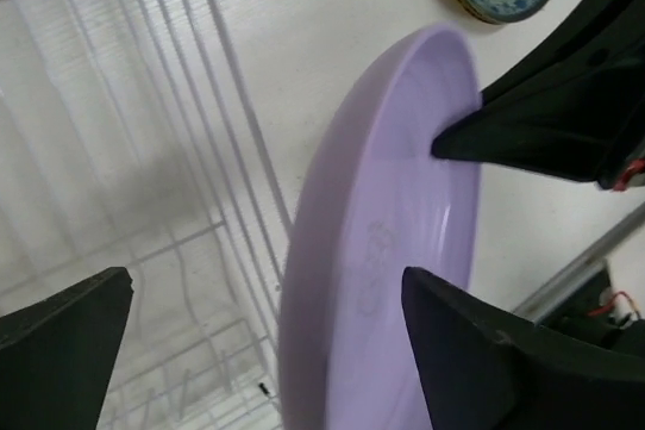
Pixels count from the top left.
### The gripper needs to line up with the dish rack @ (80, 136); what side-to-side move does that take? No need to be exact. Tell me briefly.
13 centimetres to the left to line up with the dish rack @ (80, 136).

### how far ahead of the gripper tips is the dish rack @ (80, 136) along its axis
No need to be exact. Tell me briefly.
Roughly 17 centimetres.

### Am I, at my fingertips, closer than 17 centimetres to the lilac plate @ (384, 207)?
yes

